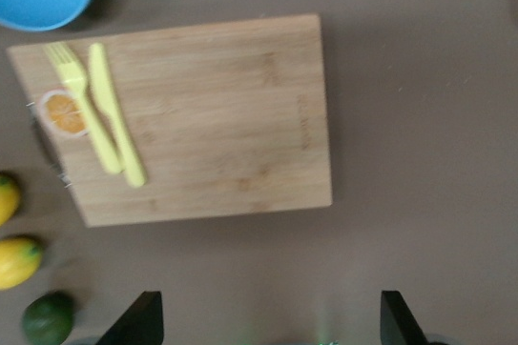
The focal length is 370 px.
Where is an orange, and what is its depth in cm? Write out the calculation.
Location: (60, 112)
Opposite edges: (49, 91), (71, 136)
Apparent size = sqrt((71 - 49)**2 + (136 - 91)**2) = 50 px
Actual size ~ 5.4 cm
Depth = focal length * actual size / apparent size = 370 * 5.4 / 50 = 40.0 cm
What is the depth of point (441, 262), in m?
0.55
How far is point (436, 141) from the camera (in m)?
0.46
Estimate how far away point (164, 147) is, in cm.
44.2
